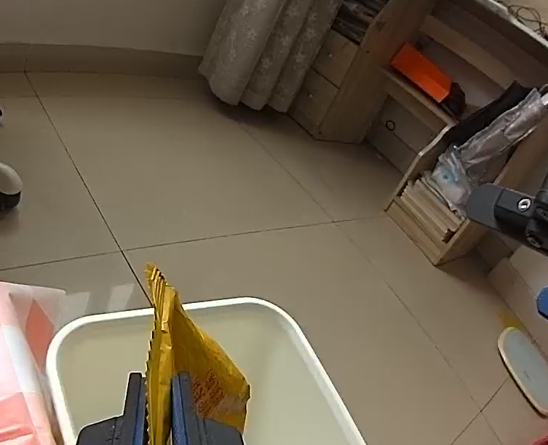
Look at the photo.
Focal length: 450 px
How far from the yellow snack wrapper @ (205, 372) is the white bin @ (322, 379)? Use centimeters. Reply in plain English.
25.0 cm
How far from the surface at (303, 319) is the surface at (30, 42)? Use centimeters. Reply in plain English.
105.1 cm
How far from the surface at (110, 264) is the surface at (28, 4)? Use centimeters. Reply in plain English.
83.6 cm
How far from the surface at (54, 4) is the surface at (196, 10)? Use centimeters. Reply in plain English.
47.1 cm
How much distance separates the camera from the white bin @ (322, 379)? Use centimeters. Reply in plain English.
37.2 cm.
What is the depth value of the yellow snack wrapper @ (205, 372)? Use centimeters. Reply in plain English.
Estimated at 14.5 cm.
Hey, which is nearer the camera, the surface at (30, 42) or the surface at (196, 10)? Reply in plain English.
That's the surface at (30, 42).
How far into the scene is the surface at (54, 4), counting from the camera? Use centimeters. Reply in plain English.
Its depth is about 105.8 cm.
